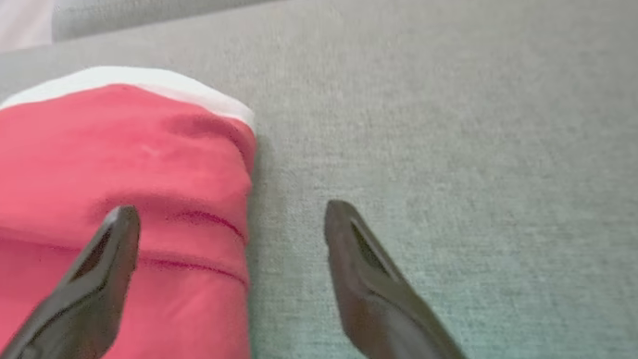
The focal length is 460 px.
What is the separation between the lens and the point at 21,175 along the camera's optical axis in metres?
0.124

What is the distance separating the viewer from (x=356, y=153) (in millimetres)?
190

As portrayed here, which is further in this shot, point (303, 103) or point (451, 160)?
point (303, 103)

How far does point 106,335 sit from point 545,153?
0.538ft

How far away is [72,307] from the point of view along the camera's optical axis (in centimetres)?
7.1

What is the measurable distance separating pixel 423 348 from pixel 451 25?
0.213 meters

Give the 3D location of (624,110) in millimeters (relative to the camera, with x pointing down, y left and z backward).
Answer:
(-26, -114, -197)

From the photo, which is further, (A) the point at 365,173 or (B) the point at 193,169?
(A) the point at 365,173

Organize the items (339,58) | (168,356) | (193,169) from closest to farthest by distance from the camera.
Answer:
(168,356), (193,169), (339,58)

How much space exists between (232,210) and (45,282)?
0.193 ft

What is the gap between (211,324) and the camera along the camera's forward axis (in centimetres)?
11.5

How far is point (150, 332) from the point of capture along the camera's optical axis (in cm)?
11.1

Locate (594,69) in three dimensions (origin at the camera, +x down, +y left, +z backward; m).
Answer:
(-0.046, -0.114, -0.217)

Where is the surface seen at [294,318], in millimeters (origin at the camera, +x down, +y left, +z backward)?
(44, 8, -145)

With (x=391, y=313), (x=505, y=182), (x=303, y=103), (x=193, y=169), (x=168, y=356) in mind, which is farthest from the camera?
(x=303, y=103)

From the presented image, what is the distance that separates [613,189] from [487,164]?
0.038 m

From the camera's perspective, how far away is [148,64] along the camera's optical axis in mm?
264

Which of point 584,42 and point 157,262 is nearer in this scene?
point 157,262

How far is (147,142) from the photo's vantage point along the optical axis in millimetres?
137

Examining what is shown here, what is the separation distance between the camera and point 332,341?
0.140 meters

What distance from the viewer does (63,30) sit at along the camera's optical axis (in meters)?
0.460

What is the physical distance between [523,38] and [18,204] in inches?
9.03
